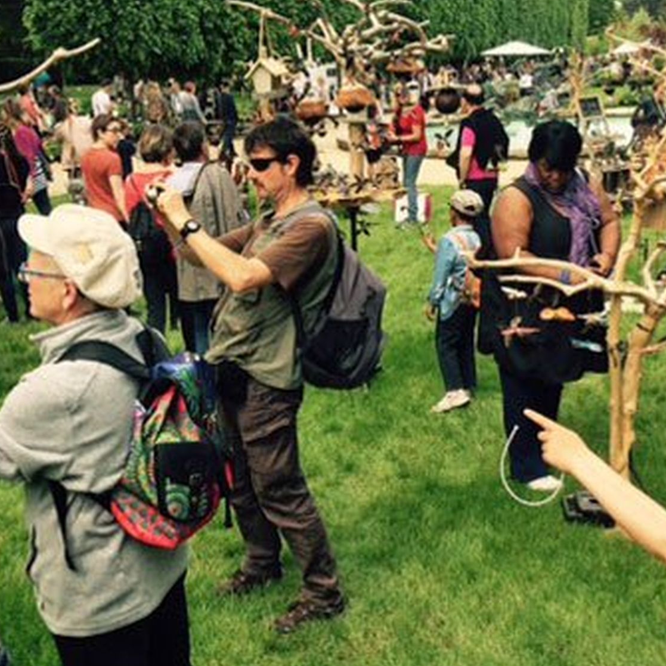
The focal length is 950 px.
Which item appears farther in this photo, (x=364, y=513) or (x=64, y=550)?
(x=364, y=513)

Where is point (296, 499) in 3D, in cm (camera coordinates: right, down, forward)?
(-15, 67, 385)

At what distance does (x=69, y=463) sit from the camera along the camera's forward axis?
2.48 metres

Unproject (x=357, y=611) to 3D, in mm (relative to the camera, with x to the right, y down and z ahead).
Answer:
(104, 1190, 4085)

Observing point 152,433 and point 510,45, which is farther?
point 510,45

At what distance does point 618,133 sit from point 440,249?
14.1m

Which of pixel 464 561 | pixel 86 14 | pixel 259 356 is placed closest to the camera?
pixel 259 356

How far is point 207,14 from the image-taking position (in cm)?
2710

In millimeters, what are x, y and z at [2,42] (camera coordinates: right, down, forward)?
(-13190, -11595, 37979)

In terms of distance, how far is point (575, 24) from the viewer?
235 feet

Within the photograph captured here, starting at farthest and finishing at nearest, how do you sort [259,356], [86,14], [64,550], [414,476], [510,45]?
[510,45] → [86,14] → [414,476] → [259,356] → [64,550]

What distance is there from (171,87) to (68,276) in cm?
2231

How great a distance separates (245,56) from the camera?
28.9m

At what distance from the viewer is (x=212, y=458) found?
8.93ft

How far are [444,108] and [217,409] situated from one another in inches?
320

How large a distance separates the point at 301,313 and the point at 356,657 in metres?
1.39

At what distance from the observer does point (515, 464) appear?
203 inches

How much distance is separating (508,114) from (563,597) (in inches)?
956

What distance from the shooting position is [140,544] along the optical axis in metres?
2.63

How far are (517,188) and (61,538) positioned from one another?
287 cm

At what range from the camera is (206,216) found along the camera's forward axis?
225 inches

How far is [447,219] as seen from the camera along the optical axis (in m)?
12.8
